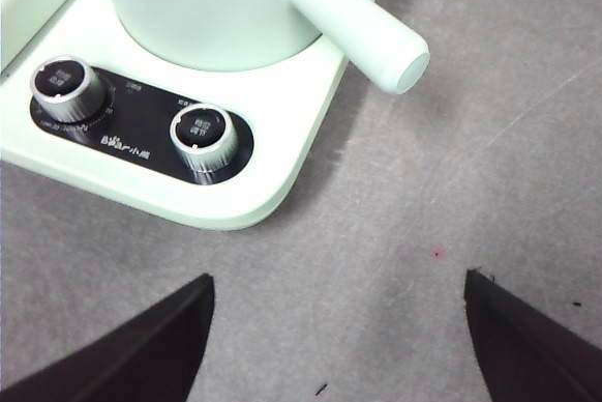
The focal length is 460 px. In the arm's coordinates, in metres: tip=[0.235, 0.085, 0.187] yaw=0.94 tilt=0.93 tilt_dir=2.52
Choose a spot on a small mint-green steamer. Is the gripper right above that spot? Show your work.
Small mint-green steamer: at (235, 0)
Going straight down, the gripper lands at: (343, 385)
Offset right in the image ≈ -0.056 m
Offset up in the image ≈ 0.166 m
Image right, in the arm's axes = (cos(yaw), sin(yaw)) = (cos(0.94), sin(0.94)) = (0.590, 0.808)
Image up, in the arm's axes = (-sin(yaw), cos(yaw)) = (-0.808, 0.590)
Move = offset right × image right + offset up × image up = -0.056 × (0.590, 0.808) + 0.166 × (-0.808, 0.590) = (-0.167, 0.053) m
Goal = tip + move = (0.235, 0.085) + (-0.167, 0.053) = (0.068, 0.138) m
Length of the move = √((-0.167)² + 0.053²) = 0.175 m
Lined up (within 0.02 m)? 0.175 ≥ 0.02, so no
